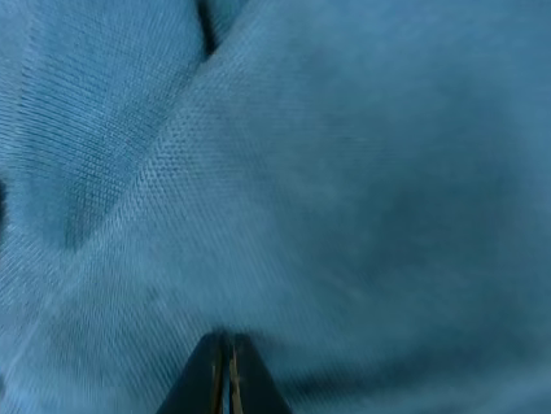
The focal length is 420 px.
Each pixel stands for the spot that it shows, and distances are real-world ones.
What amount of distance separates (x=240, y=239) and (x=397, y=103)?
0.173ft

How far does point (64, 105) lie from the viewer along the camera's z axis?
8.9cm

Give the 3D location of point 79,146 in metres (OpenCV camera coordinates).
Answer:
(-0.045, -0.014, 0.091)

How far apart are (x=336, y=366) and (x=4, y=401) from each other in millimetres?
83

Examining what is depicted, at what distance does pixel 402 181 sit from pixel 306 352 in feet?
0.17

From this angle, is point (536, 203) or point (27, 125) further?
point (536, 203)

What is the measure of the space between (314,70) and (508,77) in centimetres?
5.4

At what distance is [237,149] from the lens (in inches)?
3.83

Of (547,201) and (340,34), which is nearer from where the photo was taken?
(340,34)

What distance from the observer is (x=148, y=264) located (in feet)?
0.31

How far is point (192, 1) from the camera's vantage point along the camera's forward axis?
9.3 cm

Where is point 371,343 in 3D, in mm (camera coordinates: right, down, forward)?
(24, 35, 111)

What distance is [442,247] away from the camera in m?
0.12

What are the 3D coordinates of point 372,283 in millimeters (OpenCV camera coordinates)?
(25, 20, 111)

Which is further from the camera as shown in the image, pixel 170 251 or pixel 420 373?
pixel 420 373

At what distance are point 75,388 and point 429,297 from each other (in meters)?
0.09

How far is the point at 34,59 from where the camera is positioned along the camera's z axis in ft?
0.28

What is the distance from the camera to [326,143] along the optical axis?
0.345 ft

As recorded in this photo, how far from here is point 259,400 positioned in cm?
6.5

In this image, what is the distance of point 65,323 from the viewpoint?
9.4cm

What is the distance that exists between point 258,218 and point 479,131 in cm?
6.4
